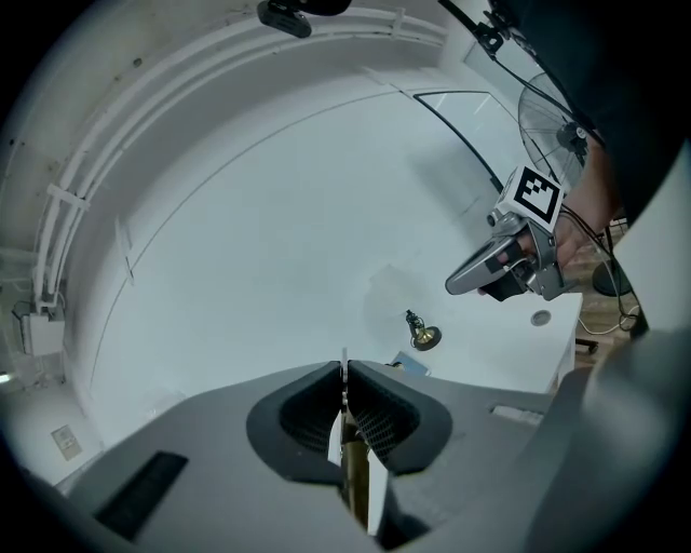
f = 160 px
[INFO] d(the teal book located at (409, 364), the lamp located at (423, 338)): 13.6 cm
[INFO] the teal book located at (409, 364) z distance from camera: 59.5 cm
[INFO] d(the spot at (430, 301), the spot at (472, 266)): 71.9 cm
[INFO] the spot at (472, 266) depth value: 16.1 cm
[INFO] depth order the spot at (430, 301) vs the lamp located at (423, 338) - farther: the spot at (430, 301)
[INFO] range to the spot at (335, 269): 76.9 cm
